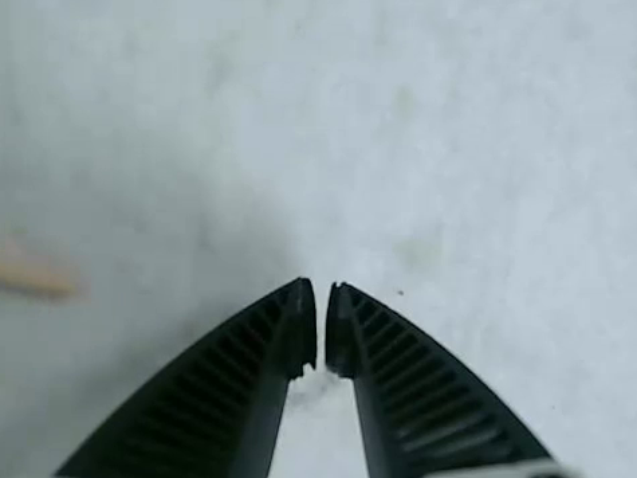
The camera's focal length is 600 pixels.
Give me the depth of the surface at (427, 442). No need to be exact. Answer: Roughly 9 cm.
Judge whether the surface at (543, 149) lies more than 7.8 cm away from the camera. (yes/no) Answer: Yes
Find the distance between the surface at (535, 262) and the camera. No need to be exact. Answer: 15 cm, roughly.
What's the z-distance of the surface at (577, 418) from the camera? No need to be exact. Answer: Approximately 16 cm.
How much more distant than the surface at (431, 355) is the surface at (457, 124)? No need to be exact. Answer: I'd say 4 cm.
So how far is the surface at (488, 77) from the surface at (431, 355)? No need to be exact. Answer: Around 8 cm, point to point.
